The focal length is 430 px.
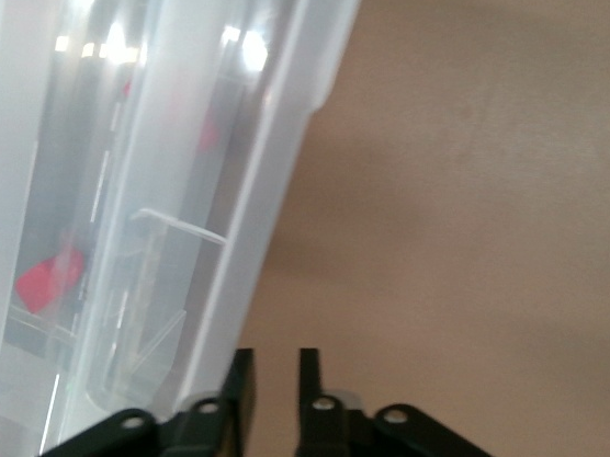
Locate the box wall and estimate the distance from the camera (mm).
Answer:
(268, 150), 159 mm

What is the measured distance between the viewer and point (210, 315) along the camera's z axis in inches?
7.20

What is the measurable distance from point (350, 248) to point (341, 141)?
0.079m

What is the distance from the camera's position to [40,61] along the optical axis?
196mm

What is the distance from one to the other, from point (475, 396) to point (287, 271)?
0.171 metres

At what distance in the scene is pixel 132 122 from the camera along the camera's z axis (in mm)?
160

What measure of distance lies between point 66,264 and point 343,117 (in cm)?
20.6

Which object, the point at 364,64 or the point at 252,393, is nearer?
the point at 252,393

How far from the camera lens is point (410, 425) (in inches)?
4.20

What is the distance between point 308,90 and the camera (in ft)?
0.520

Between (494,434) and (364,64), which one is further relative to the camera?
(494,434)

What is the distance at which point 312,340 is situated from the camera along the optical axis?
13.25 inches

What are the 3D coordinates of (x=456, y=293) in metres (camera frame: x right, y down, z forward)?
(0.111, 0.047, 0.311)

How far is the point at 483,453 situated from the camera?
9.7 cm

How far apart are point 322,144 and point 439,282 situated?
13.2cm

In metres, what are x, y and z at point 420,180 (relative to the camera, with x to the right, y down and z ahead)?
(0.082, -0.034, 0.300)

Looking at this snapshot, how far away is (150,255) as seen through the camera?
0.192m

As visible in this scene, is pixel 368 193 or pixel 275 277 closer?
pixel 368 193
